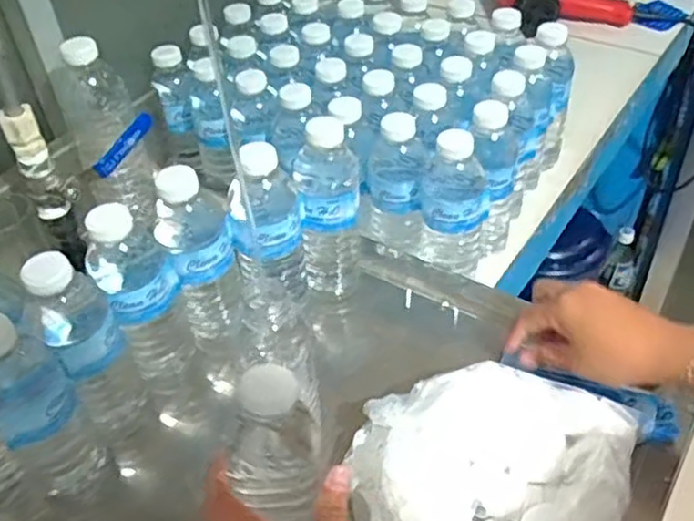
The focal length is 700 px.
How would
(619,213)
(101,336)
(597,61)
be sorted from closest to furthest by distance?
1. (101,336)
2. (597,61)
3. (619,213)

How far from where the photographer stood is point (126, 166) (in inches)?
26.97

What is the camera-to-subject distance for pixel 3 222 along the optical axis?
2.113 feet

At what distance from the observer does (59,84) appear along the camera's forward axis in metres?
0.693

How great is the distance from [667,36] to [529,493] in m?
0.837

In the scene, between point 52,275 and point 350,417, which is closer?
point 52,275

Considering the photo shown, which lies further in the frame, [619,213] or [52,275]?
[619,213]

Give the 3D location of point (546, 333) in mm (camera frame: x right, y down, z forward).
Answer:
(156, 57, 546)

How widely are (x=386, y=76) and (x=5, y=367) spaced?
43.2 centimetres

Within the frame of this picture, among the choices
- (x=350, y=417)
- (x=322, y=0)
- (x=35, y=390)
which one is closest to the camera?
(x=35, y=390)

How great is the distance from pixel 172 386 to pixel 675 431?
40.9 centimetres

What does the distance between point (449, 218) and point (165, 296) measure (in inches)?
10.25

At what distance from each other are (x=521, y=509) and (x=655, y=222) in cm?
121.6

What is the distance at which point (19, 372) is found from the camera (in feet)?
1.469

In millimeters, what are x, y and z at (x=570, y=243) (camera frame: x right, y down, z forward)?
(463, -35, 1450)

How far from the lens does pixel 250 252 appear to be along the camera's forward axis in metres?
0.579

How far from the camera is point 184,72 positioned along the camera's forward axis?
791 millimetres

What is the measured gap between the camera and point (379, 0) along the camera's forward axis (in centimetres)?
85.6

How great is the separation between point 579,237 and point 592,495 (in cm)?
107.7

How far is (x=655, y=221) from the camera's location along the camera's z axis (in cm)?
153.4

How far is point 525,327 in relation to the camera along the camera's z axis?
56.2cm

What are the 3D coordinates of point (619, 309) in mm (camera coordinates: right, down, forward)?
(198, 35, 507)

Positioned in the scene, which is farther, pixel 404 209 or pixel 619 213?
pixel 619 213
